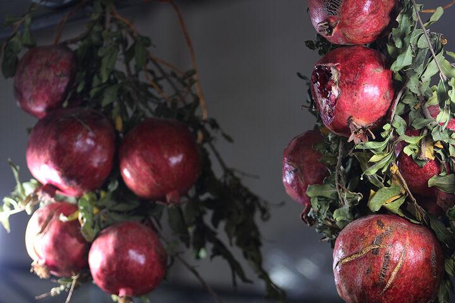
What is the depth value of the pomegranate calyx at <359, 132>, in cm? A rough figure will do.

Approximately 81 cm

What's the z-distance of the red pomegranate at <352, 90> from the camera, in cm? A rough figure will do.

Approximately 80 cm

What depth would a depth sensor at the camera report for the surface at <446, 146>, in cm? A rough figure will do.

Approximately 80 cm

